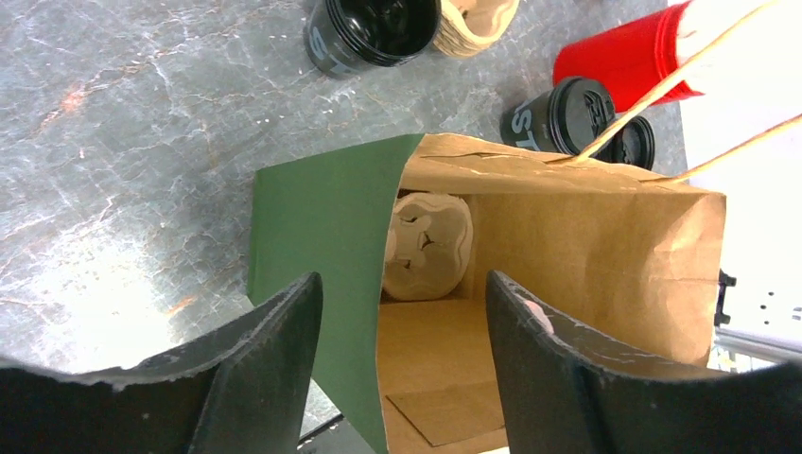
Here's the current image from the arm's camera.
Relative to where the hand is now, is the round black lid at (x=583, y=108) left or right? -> right
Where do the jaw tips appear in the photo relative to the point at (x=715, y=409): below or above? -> Above
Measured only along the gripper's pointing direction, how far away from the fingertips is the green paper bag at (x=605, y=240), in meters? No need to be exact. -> 0.10
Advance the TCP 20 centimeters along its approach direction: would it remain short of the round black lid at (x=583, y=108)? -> Yes
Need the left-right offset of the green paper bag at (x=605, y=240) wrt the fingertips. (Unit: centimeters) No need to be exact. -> right by 15
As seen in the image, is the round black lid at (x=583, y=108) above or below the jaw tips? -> Above
